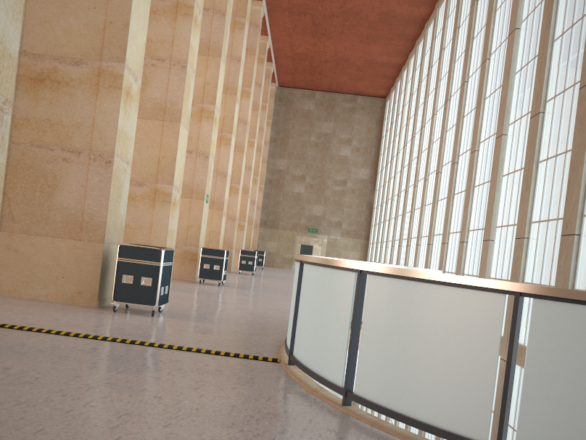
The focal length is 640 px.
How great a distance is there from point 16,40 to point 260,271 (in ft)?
130

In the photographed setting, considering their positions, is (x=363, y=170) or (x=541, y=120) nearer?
(x=541, y=120)

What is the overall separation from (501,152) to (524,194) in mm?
3346

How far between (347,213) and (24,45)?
48.5 meters

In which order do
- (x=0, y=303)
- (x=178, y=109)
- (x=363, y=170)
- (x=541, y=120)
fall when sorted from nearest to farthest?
1. (x=0, y=303)
2. (x=541, y=120)
3. (x=178, y=109)
4. (x=363, y=170)

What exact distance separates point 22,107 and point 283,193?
47598 millimetres

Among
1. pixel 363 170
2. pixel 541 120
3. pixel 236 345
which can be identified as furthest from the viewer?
pixel 363 170

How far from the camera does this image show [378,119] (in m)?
62.3

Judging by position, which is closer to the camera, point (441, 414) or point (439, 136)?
point (441, 414)

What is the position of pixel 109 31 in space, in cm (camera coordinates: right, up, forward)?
(-418, 428, 1478)

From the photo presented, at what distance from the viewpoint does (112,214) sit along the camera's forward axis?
14.9 m

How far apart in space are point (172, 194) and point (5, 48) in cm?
1216

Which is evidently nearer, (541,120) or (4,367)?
(4,367)

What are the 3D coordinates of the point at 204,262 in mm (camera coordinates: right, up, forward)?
(-3675, -1757, 26390)

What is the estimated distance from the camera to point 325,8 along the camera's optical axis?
136ft

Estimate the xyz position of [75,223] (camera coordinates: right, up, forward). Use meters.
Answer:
(-5.00, -0.09, 14.60)

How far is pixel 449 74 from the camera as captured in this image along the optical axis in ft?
105

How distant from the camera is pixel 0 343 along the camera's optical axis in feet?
29.5

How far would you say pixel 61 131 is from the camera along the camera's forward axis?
579 inches

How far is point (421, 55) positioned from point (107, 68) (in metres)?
31.1

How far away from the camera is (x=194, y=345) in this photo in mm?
10854

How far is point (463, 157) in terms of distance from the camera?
27332mm

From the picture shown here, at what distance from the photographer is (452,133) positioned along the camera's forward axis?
1187 inches
